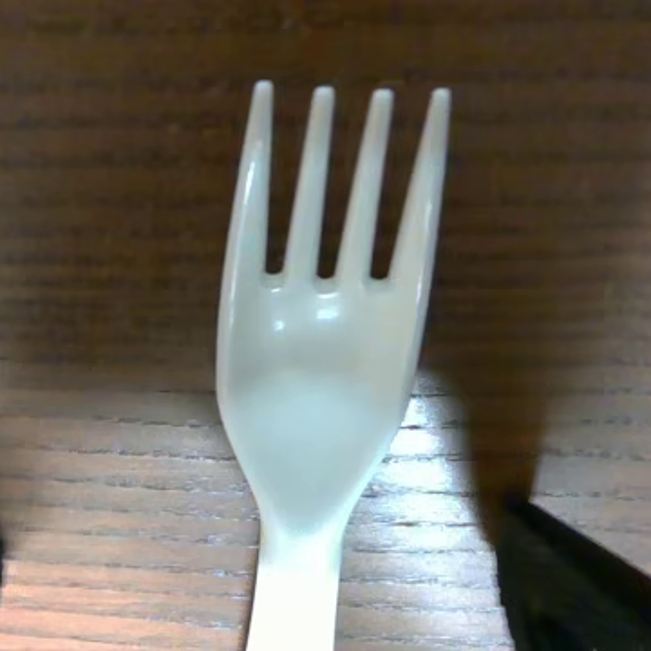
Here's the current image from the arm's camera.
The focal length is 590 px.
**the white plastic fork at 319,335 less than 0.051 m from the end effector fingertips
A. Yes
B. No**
A. Yes

